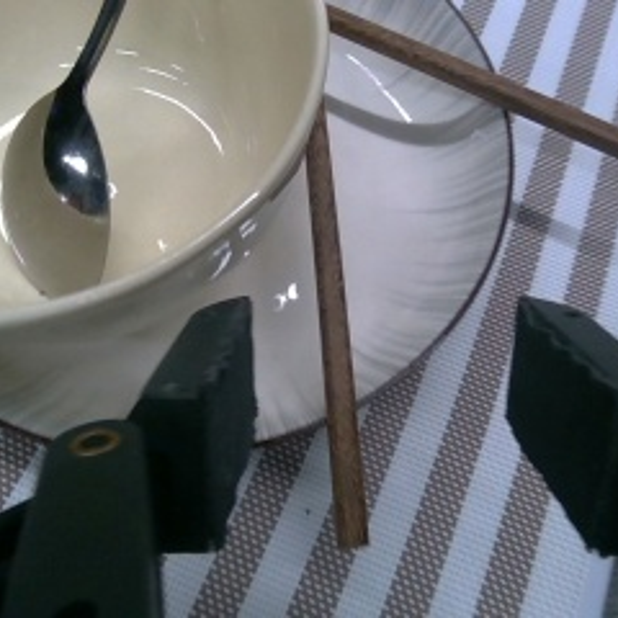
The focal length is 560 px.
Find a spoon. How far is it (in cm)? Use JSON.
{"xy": [55, 191], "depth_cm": 13.4}
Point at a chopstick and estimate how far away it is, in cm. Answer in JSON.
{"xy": [544, 109], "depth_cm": 15.5}
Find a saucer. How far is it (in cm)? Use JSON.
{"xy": [421, 137], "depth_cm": 18.1}
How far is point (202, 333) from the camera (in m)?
0.09
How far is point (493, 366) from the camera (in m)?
0.17
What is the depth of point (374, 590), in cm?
14.5
